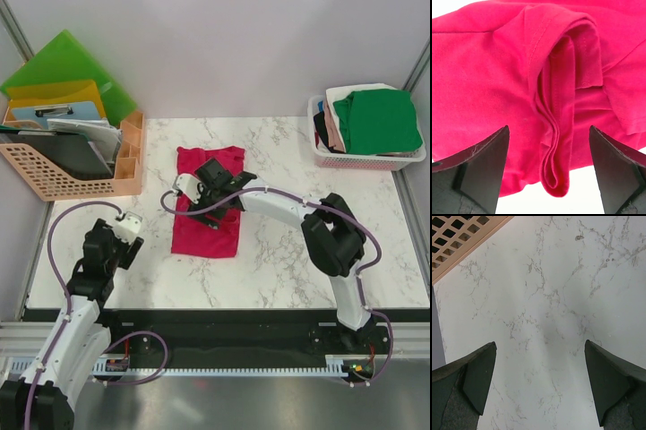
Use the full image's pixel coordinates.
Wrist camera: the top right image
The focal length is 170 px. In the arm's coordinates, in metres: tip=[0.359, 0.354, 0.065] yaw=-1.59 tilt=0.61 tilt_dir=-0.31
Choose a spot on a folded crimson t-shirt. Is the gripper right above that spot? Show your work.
Folded crimson t-shirt: pixel (476, 75)
Going straight down, the gripper lands at: (545, 124)
Offset right in the image ≈ -0.058 m
Offset up in the image ≈ 0.046 m
Image right, in the arm's axes = (cos(yaw), sin(yaw)) = (cos(-1.59), sin(-1.59)) = (-0.019, -1.000)
Image up, in the arm's axes = (-sin(yaw), cos(yaw)) = (1.000, -0.019)
Move = offset right × image right + offset up × image up = -0.058 × (-0.019, -1.000) + 0.046 × (1.000, -0.019) = (0.047, 0.057) m
Goal = tip + move = (0.359, 0.354) + (0.047, 0.057) = (0.406, 0.411) m
Distance to move = √(0.047² + 0.057²) = 0.074 m
Lined up (within 0.02 m)? 0.074 ≥ 0.02, so no
